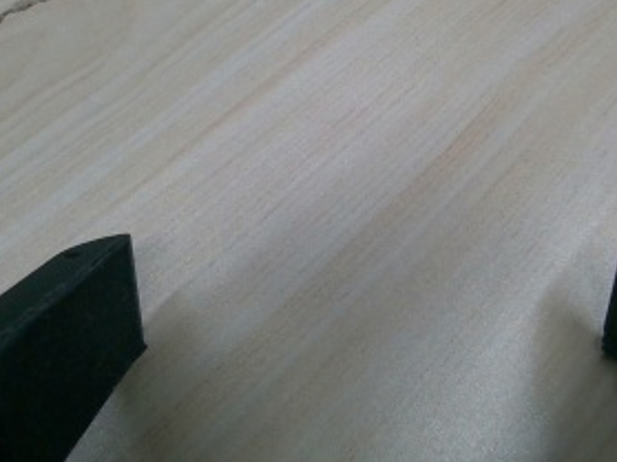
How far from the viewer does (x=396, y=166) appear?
11.6 cm

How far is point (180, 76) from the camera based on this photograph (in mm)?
130

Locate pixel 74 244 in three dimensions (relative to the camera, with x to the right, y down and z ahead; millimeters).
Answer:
(-52, 3, 109)

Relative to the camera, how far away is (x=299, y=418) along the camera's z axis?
9.3cm

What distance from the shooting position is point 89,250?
0.262ft

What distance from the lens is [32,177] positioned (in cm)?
11.8

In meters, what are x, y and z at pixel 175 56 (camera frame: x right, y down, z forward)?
(-0.037, -0.048, 0.133)

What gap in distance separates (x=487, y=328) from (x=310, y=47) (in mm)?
88

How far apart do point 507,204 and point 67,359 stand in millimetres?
93

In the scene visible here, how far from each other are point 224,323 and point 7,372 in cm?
4.6

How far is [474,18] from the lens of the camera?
13.6cm

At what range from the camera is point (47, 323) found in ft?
0.212

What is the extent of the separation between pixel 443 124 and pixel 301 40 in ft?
0.154

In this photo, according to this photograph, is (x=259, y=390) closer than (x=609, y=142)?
Yes

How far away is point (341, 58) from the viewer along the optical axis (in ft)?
0.429

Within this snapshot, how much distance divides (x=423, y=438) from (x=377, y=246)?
4.0cm

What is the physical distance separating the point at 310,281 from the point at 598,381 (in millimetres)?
61

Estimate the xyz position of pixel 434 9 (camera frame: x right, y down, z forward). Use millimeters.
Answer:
(37, -65, 138)

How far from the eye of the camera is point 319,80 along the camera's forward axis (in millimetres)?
128

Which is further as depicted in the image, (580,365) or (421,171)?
(421,171)
